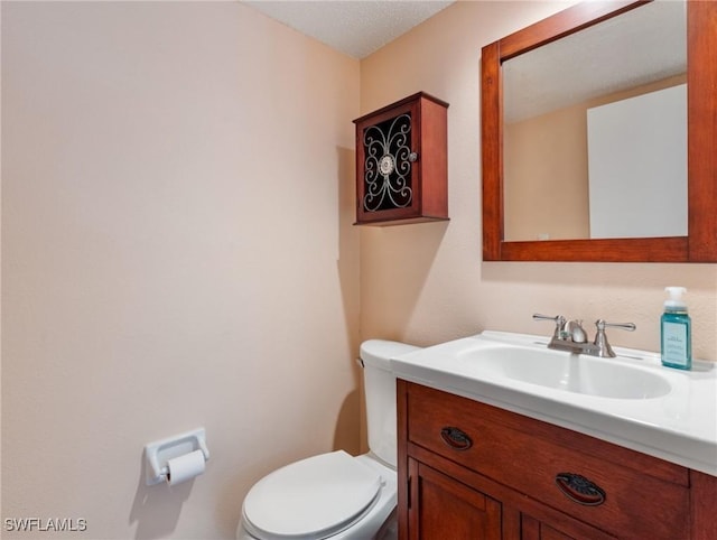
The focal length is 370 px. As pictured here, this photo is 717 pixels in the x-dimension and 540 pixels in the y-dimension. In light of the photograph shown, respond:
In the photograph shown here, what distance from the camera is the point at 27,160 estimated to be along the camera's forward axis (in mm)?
1012

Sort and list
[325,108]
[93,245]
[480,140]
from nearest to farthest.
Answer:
[93,245]
[480,140]
[325,108]

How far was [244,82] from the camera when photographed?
4.68 feet

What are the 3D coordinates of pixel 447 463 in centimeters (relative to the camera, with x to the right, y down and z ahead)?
(22, 48, 91)

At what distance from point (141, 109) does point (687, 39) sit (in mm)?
1557

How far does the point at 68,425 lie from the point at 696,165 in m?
1.83

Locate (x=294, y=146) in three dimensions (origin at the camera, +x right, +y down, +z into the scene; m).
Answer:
(-0.28, -0.53, 1.58)

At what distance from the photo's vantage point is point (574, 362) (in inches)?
40.4

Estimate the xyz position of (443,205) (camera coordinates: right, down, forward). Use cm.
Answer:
(33, -25, 143)

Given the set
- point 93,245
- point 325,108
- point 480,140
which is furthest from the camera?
point 325,108

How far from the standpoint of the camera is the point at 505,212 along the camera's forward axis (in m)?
1.29

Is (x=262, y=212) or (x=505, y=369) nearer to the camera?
(x=505, y=369)

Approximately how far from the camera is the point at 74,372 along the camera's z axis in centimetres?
108

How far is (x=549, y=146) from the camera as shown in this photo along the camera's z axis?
1221 millimetres

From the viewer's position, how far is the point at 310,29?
5.18ft

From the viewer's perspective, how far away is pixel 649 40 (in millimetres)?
1005

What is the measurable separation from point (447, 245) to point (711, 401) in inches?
35.3

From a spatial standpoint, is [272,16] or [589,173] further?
[272,16]

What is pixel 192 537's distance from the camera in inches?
51.1

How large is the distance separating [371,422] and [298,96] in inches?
55.3

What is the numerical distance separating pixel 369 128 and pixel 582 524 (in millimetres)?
1436

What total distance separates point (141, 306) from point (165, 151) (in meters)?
0.52
